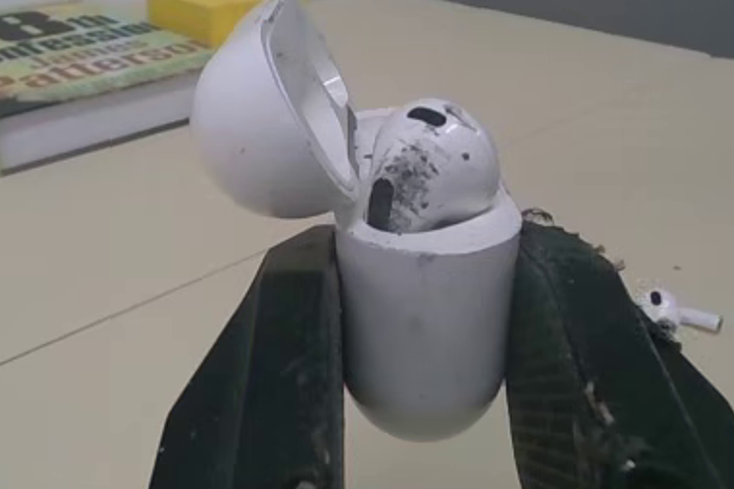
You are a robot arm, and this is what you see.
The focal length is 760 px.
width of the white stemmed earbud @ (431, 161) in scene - 0.013m
